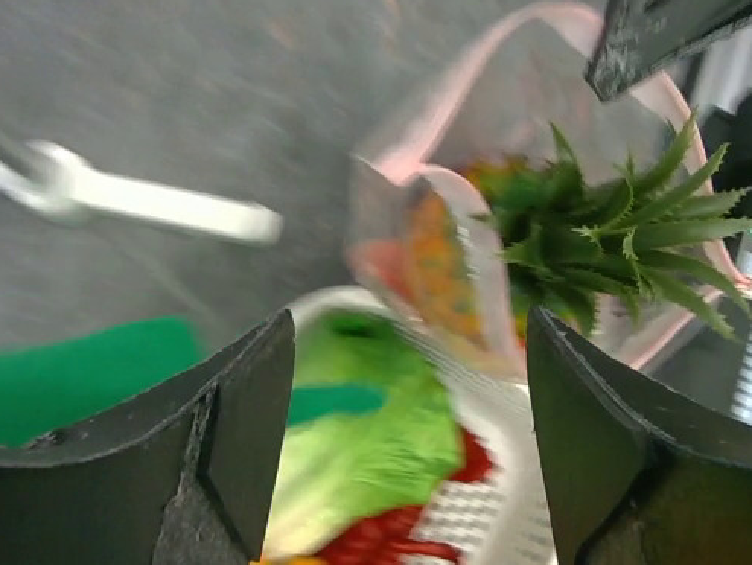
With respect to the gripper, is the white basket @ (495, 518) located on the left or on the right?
Right
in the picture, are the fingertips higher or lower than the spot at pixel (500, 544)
Higher
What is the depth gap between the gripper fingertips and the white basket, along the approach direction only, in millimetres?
50 mm
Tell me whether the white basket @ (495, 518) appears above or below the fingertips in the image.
Below
